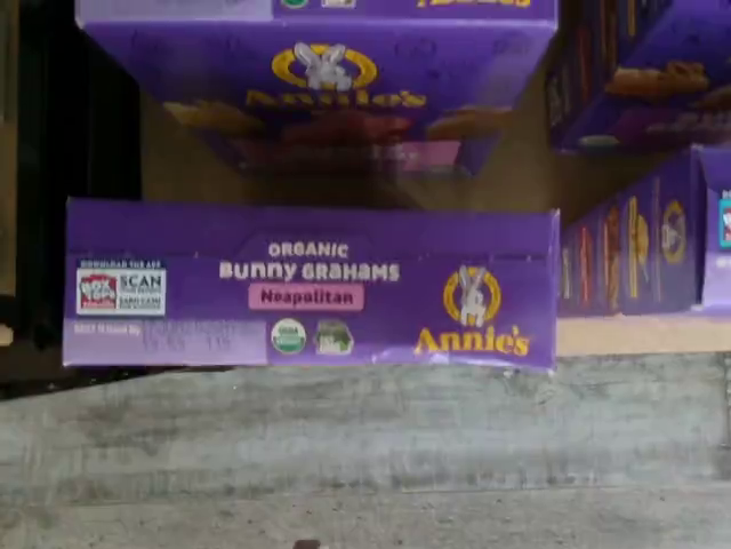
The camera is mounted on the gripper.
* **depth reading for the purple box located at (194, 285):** 19 cm
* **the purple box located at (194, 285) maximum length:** 14 cm
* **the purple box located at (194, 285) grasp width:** 4 cm
